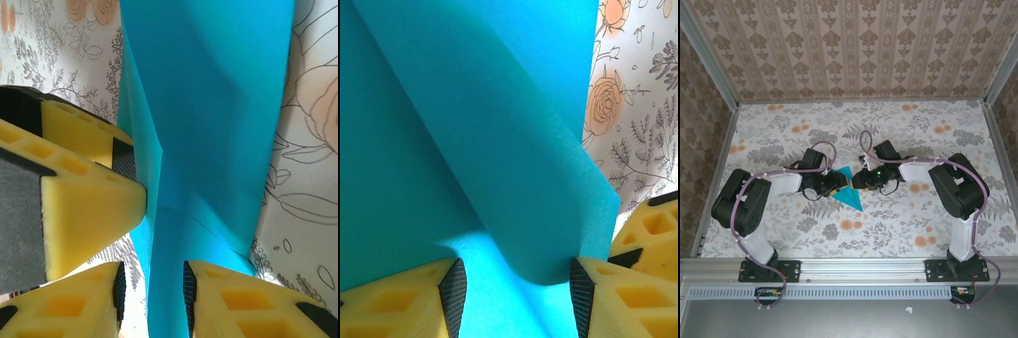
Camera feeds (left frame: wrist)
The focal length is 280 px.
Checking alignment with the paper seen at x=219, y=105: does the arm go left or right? Right
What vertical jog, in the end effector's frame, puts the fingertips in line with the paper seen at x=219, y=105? 2.0 inches up
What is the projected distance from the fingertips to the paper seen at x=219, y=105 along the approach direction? 1.1 inches
